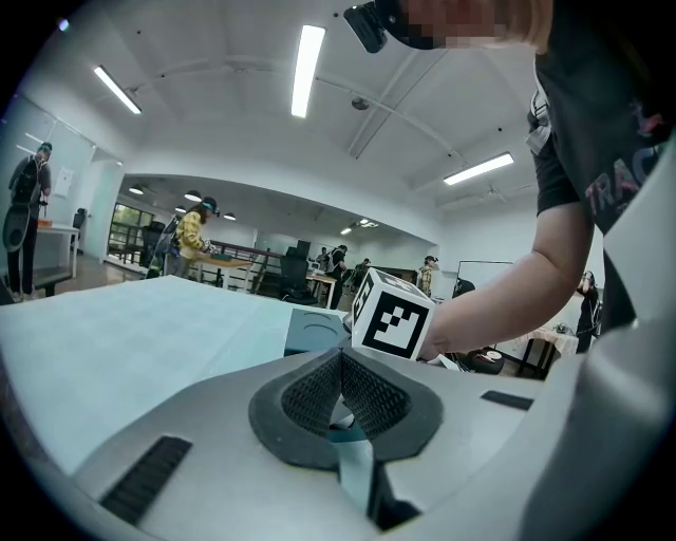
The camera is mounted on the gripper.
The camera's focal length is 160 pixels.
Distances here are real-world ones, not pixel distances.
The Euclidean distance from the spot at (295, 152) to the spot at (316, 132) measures 0.62 m.
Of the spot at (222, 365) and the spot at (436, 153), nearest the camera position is the spot at (222, 365).
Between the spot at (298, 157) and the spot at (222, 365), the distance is 3.52 m.
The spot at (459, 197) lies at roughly 3.13 m from the camera.
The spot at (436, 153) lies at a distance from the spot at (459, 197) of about 1.41 m.
